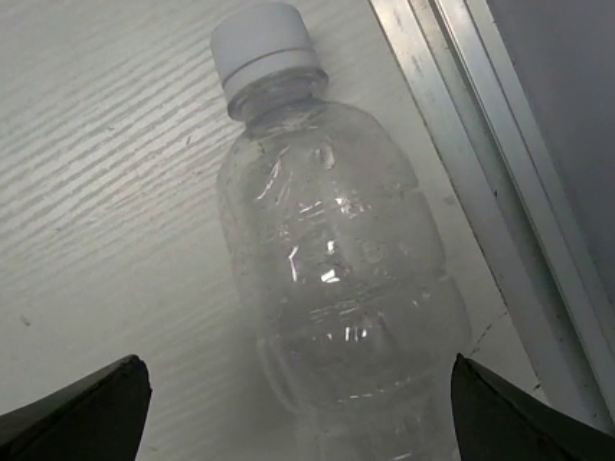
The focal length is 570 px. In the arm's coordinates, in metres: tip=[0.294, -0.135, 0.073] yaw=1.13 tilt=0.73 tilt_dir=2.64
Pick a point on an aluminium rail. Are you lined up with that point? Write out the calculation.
Aluminium rail: pixel (510, 198)
Where the gripper would land if lowered vertically: (297, 325)
Gap right in the image ≈ 0.080 m
Gap up in the image ≈ 0.048 m
Image right, in the arm's axes = (cos(yaw), sin(yaw)) = (cos(1.13), sin(1.13)) = (0.427, 0.904)
Image up, in the arm's axes = (-sin(yaw), cos(yaw)) = (-0.904, 0.427)
Move = gap right × image right + gap up × image up = 0.080 × (0.427, 0.904) + 0.048 × (-0.904, 0.427) = (-0.009, 0.093) m
New position = tip + move = (0.294, -0.135) + (-0.009, 0.093) = (0.285, -0.042) m
Length of the move = √((-0.009)² + 0.093²) = 0.093 m
Lined up (within 0.02 m)? 0.093 ≥ 0.02, so no
